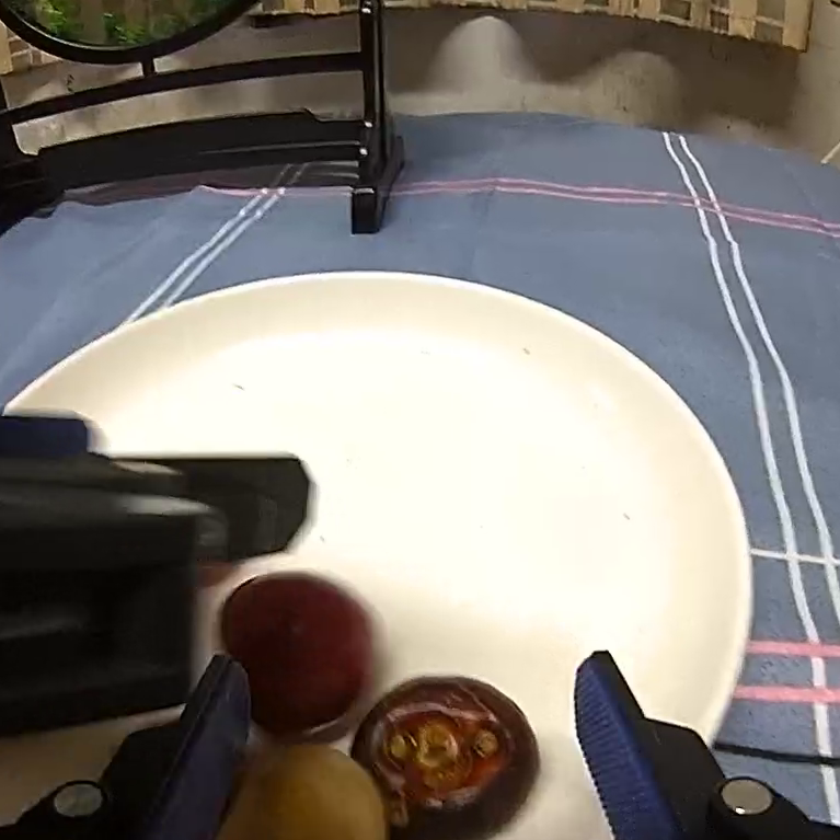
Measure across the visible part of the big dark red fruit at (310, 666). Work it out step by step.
Real span: about 3.7 cm
Edge pixels: (272, 574), (333, 720)
Span in the image = sqrt((333 - 272)^2 + (720 - 574)^2) = 158 px
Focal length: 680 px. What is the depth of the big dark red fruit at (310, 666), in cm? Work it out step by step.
Distance = focal length * real span / span in the image = 680 * 3.7 / 158 = 15.9 cm
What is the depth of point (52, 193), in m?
0.500
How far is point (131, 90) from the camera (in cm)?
40.2
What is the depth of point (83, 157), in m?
0.444
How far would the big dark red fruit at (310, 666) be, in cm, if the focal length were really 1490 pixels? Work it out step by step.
Distance = focal length * real span / span in the image = 1490 * 3.7 / 158 = 34.9 cm
